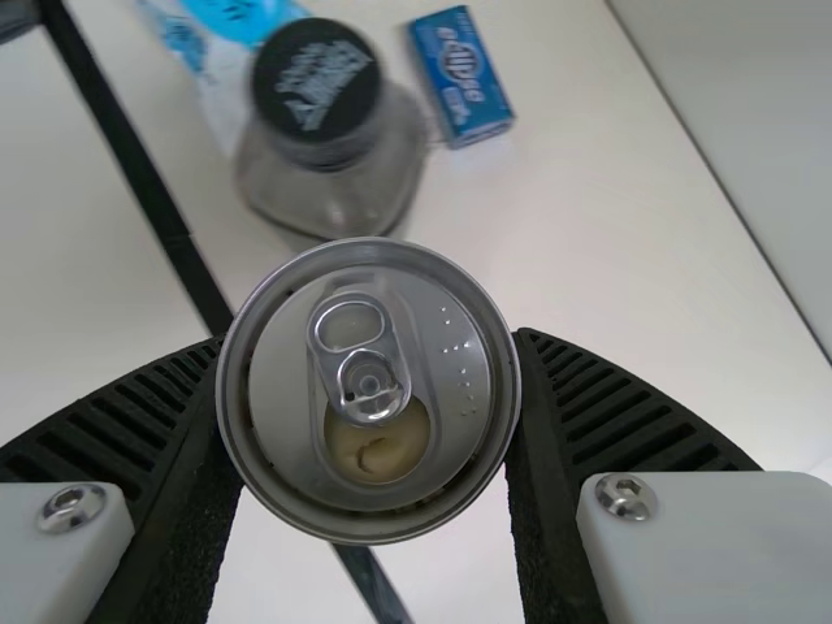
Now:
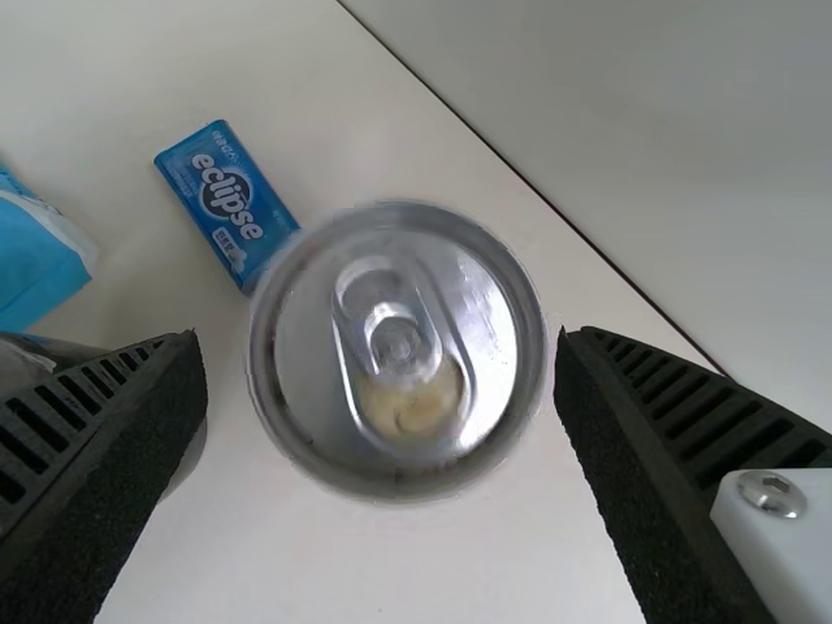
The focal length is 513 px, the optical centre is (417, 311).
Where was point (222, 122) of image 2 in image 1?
[466, 8]
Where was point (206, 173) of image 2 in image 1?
[447, 43]
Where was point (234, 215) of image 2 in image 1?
[463, 80]
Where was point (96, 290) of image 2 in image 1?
hidden
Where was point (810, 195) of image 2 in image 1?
out of view
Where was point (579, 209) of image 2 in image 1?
[715, 147]
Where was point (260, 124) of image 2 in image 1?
[484, 18]
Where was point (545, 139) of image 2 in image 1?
[705, 85]
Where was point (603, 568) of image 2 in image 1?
hidden
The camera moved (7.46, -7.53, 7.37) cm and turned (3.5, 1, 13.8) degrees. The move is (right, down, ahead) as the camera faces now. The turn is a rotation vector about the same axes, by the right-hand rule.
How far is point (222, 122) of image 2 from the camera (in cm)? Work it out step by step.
Same point in image 1: (466, 8)
Lens distortion: small
With the camera's turn undone = (466, 8) rotated by (-3.5, -1, -13.8) degrees = (388, 47)
Parallax in x = 388 − 222 = 166 px
Pixels from centre = 388 − 417 = -29 px
Depth = (focal length × move right − pixels from centre × move ahead) ÷ parallax = (513 × 7.46 − (-29) × 7.37) ÷ 166 = (3826.98 − (-213.73)) ÷ 166 = 4040.71 ÷ 166 = 24.3 cm
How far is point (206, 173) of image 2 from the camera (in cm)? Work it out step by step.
Same point in image 1: (447, 43)
Lens distortion: small
With the camera's turn undone = (447, 43) rotated by (-3.5, -1, -13.8) degrees = (378, 83)
Parallax in x = 378 − 206 = 172 px
Pixels from centre = 378 − 417 = -39 px
Depth = (focal length × move right − pixels from centre × move ahead) ÷ parallax = (513 × 7.46 − (-39) × 7.37) ÷ 172 = (3826.98 − (-287.43)) ÷ 172 = 4114.41 ÷ 172 = 23.9 cm
